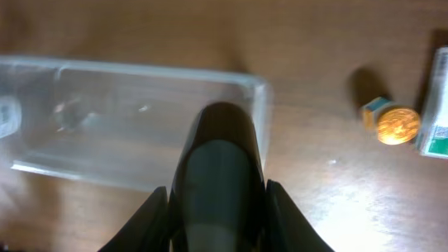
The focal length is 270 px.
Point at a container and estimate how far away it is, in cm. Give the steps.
Position in the image: (110, 112)
Opposite edges: (117, 185), (126, 64)
Size in pixels = √((126 - 117)² + (185 - 64)²) = 121 px
True size ≈ 19.0 cm
Depth = focal length · true size / size in pixels = 270 · 19.0 / 121 = 42.4 cm
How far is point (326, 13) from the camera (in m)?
0.318
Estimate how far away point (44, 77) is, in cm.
40.2
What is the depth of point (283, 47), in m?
0.334
